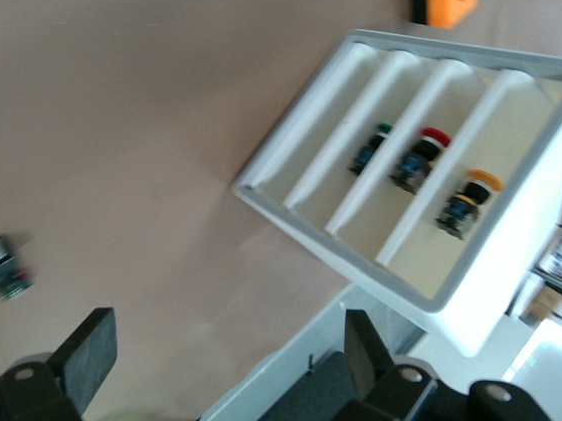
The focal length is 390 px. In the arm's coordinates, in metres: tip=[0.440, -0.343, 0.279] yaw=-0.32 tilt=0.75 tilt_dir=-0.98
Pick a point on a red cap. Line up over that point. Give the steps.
Red cap: pixel (423, 153)
Spot straight below the gripper: (60, 131)
Gap right in the picture ≈ 0.360 m
Gap up in the picture ≈ -0.069 m
Picture right, in the arm's axes = (cos(yaw), sin(yaw)) = (cos(-0.32), sin(-0.32)) = (0.949, -0.315)
Picture up, in the arm's axes = (-sin(yaw), cos(yaw)) = (0.315, 0.949)
Move = gap right × picture right + gap up × picture up = 0.360 × (0.949, -0.315) + (-0.069) × (0.315, 0.949) = (0.320, -0.179) m
Goal = tip + move = (0.440, -0.343) + (0.320, -0.179) = (0.760, -0.522) m
Distance to move = √(0.320² + (-0.179)²) = 0.367 m
Lined up already (within 0.02 m)? 0.367 ≥ 0.02, so no
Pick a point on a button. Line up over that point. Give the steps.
Button: pixel (461, 202)
Spot straight below the gripper: (60, 131)
Gap right in the picture ≈ 0.349 m
Gap up in the picture ≈ -0.103 m
Picture right, in the arm's axes = (cos(yaw), sin(yaw)) = (cos(-0.32), sin(-0.32)) = (0.949, -0.315)
Picture up, in the arm's axes = (-sin(yaw), cos(yaw)) = (0.315, 0.949)
Move = gap right × picture right + gap up × picture up = 0.349 × (0.949, -0.315) + (-0.103) × (0.315, 0.949) = (0.299, -0.208) m
Goal = tip + move = (0.440, -0.343) + (0.299, -0.208) = (0.739, -0.551) m
Distance to move = √(0.299² + (-0.208)²) = 0.364 m
Lined up already (within 0.02 m)? 0.364 ≥ 0.02, so no
